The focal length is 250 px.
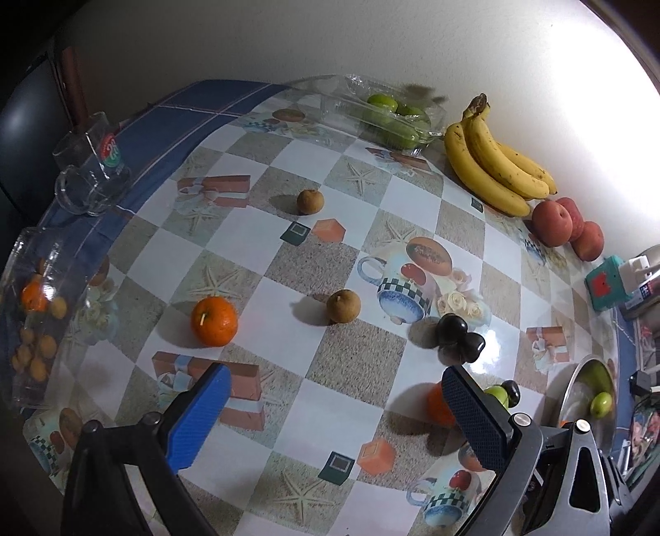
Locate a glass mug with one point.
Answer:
[89, 181]

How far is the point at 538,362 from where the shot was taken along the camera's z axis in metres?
0.215

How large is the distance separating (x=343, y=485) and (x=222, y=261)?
21.3 centimetres

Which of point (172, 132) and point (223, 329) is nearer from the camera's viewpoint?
point (223, 329)

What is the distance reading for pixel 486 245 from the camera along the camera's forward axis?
0.264 meters

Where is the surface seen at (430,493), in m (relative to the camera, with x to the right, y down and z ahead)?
(0.082, 0.172, 0.151)

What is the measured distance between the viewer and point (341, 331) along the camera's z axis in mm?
202

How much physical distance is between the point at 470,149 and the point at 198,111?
17.59 inches

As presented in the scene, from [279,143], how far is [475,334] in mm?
310

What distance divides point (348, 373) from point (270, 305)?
0.272 feet

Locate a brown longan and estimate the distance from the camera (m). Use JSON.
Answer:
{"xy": [343, 306], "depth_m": 0.187}

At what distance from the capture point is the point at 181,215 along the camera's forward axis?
22.3cm

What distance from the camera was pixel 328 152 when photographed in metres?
0.284

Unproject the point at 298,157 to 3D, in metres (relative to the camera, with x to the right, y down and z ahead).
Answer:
(-0.043, -0.159, 0.273)

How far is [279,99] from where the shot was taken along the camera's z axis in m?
0.342

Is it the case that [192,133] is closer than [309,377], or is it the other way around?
[309,377]

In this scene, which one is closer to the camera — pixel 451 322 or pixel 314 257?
pixel 451 322

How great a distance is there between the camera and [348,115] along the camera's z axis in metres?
0.301

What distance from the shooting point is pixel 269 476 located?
0.479 feet
